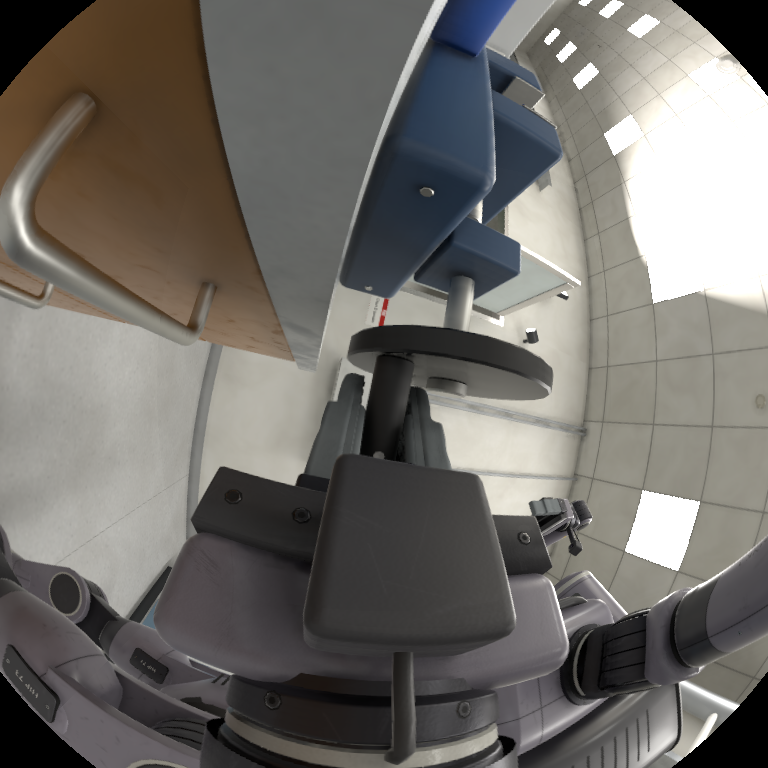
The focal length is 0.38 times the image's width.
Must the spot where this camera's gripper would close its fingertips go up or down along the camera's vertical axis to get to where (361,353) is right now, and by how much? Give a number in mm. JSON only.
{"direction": "up", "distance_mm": 24}

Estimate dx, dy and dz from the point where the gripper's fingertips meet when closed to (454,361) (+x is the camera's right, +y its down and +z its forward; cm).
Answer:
(2.9, -1.9, -4.6)

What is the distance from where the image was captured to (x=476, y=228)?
14.3cm

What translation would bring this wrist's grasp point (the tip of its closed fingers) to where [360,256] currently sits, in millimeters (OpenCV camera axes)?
(-14, -91, 14)

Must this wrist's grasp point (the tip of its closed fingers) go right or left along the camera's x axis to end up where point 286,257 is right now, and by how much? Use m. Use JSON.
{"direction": "left", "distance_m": 0.031}

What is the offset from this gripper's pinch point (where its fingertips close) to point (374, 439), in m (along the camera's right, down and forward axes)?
(-0.003, 0.014, -0.038)

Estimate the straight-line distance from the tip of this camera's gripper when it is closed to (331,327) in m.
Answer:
2.070

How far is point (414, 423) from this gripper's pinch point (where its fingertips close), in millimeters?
39

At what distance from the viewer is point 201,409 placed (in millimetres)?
1858

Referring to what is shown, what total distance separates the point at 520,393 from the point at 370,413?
0.089 metres

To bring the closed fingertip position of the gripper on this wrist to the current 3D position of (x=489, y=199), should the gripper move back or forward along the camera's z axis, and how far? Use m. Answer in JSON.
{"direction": "forward", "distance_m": 0.045}

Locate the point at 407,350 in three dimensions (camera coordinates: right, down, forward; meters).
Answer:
(0.009, -0.013, 0.114)

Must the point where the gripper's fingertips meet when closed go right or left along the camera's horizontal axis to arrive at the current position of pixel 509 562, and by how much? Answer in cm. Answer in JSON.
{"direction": "right", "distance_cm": 3.4}

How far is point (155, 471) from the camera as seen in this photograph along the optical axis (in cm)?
125.7

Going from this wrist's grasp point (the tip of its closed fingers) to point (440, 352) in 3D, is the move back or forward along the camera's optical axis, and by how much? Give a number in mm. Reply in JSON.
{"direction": "back", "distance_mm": 50}

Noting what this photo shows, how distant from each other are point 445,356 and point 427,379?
57 millimetres

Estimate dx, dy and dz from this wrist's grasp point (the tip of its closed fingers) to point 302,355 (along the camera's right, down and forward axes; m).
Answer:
(-0.088, -0.041, 0.151)

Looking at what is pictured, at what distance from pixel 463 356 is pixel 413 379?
82 millimetres

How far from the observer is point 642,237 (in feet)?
6.829

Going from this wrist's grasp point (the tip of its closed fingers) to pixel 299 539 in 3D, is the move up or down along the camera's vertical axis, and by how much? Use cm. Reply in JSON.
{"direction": "down", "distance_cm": 2.5}
